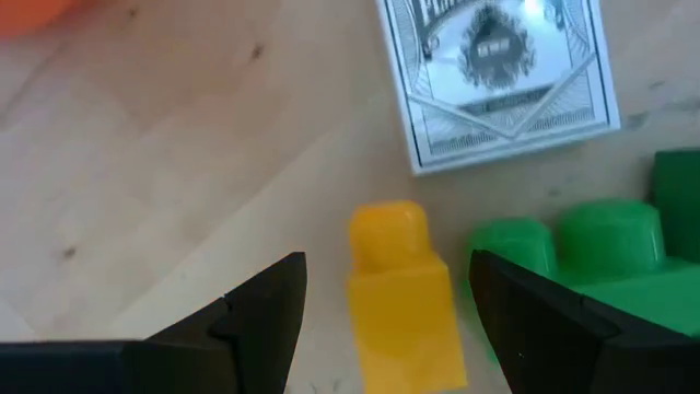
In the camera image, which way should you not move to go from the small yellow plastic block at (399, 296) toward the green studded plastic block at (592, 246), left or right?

Left

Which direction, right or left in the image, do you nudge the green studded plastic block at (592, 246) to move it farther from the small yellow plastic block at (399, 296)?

Right

